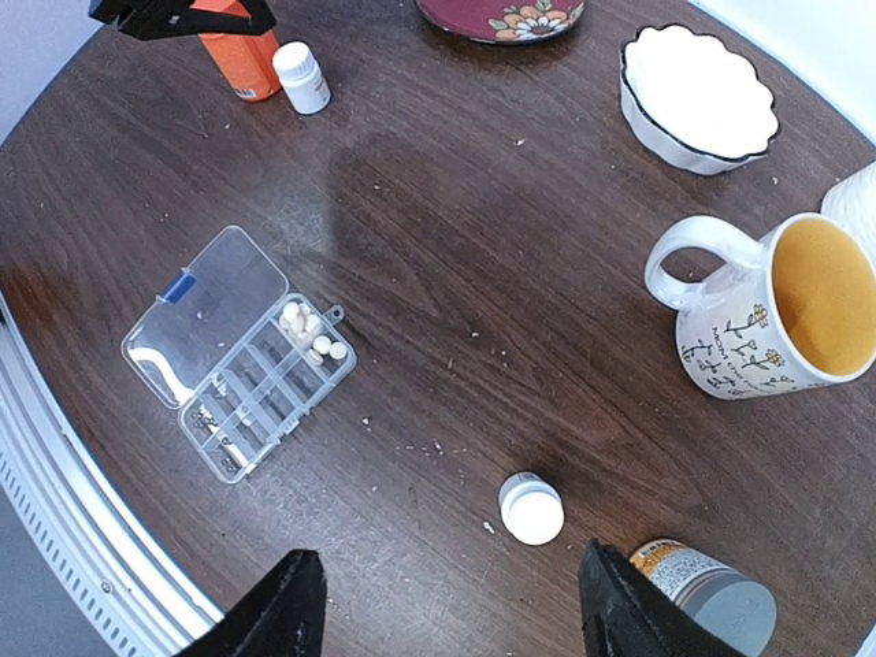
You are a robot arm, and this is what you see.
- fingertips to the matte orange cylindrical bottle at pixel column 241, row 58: 0.372 m
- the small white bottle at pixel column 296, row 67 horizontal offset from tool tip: left: 0.112 m
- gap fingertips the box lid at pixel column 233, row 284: 0.289 m
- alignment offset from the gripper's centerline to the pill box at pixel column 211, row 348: left: 0.172 m and down: 0.053 m
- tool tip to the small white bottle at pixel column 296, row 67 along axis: 0.284 m
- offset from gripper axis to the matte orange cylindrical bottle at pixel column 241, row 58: left: 0.162 m and up: 0.159 m
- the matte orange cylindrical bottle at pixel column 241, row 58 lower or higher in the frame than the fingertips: higher
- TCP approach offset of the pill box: 0.213 m
